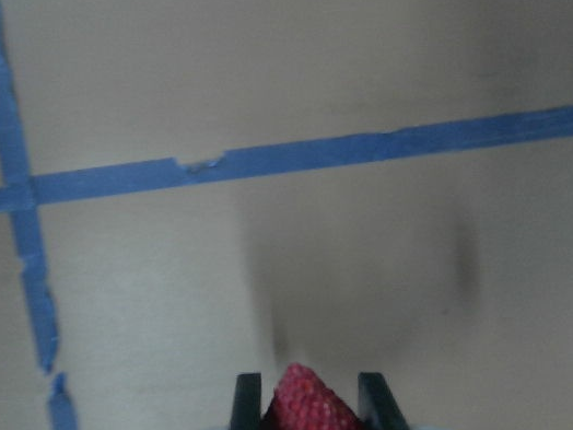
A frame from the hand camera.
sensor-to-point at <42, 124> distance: 168 mm
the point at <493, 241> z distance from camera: 175 mm
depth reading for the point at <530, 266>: 176 mm
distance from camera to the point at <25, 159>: 169 mm
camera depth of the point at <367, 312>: 176 mm
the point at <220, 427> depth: 175 mm
